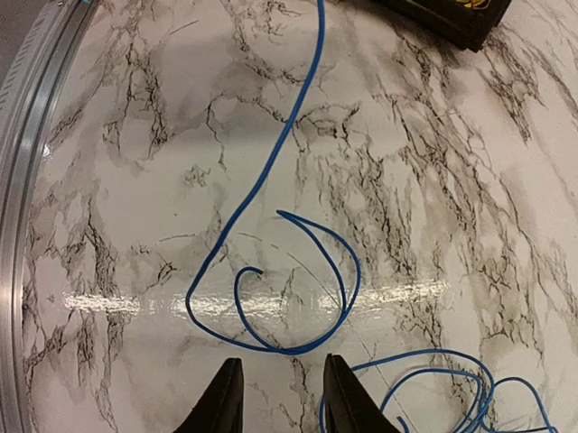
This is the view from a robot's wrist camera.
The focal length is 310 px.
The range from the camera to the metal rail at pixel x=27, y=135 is 8.4in.
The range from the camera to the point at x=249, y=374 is 5.9in.
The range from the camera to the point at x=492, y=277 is 6.1in.
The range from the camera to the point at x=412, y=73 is 7.8in.
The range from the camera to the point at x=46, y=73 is 9.2in.
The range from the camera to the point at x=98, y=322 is 6.4in.
